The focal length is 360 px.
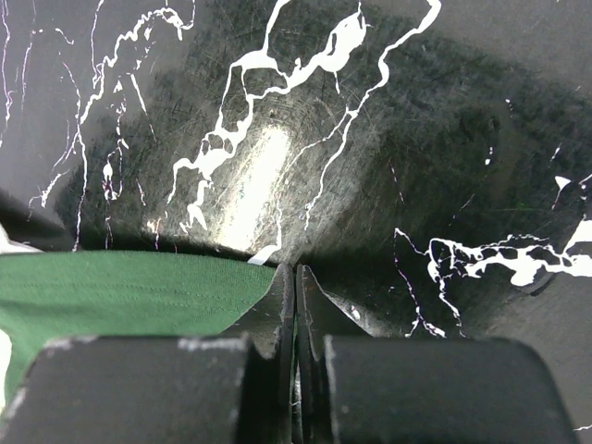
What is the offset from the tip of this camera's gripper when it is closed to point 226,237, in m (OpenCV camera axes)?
(-0.031, -0.014, 0.015)

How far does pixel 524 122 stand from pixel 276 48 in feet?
0.295

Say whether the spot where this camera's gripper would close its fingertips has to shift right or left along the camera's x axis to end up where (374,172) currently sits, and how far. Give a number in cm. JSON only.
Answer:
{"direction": "right", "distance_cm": 2.9}

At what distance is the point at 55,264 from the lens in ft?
0.613

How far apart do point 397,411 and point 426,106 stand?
0.112 metres

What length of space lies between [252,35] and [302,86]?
2.9 centimetres

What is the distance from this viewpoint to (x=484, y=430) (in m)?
0.029

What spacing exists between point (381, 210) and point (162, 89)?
0.110 metres

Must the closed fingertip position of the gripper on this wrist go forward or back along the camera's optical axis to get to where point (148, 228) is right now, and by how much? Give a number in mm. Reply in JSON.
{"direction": "forward", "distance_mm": 32}

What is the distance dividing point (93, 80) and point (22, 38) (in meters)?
0.052

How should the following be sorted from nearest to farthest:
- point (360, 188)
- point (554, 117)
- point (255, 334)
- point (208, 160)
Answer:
point (255, 334)
point (554, 117)
point (360, 188)
point (208, 160)

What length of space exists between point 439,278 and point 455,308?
0.012 m

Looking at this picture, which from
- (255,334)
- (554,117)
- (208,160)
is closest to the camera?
(255,334)

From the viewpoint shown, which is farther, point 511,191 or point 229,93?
point 229,93

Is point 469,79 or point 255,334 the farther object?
point 469,79

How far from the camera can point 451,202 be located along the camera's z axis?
125mm

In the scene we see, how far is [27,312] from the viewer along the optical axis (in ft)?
0.654

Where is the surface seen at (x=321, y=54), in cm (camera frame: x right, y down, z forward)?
(0.8, -6.2, 13.1)

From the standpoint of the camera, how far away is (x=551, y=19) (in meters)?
0.104

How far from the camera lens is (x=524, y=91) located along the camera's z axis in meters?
0.110

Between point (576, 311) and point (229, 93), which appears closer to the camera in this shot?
point (576, 311)

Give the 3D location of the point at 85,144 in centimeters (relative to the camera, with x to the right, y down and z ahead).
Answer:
(-11.1, -4.2, 18.5)

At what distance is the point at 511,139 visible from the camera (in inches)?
4.49

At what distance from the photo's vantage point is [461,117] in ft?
0.387

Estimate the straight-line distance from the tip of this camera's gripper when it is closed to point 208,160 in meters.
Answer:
0.062

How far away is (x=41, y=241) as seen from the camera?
21.7 centimetres

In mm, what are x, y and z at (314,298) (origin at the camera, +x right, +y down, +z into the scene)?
(4, 21, 105)
